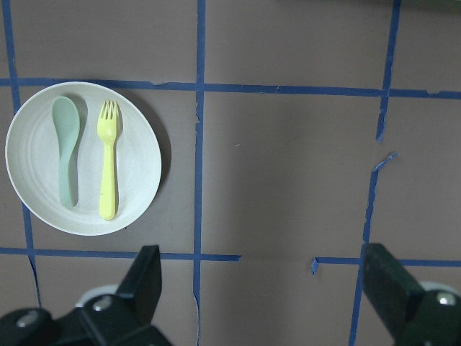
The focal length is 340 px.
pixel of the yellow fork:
<109, 169>
